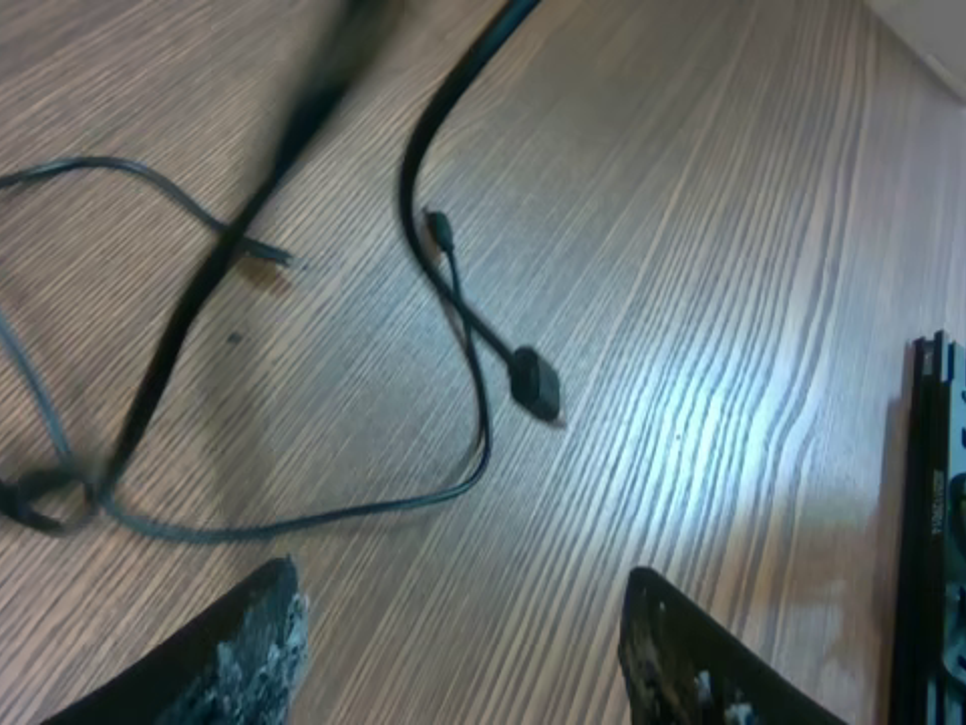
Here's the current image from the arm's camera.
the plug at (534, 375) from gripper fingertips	221mm.
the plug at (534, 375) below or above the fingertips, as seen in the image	Above.
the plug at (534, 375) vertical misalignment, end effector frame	Down 70mm.
